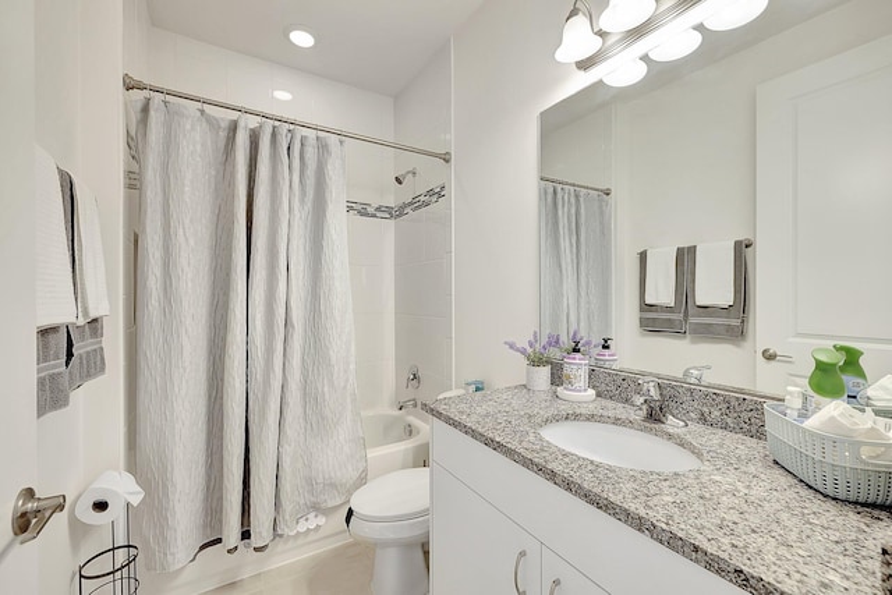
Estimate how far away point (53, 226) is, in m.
0.80
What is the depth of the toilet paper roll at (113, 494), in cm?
117.0
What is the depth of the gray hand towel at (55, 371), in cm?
78.3
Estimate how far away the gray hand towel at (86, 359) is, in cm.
98.7
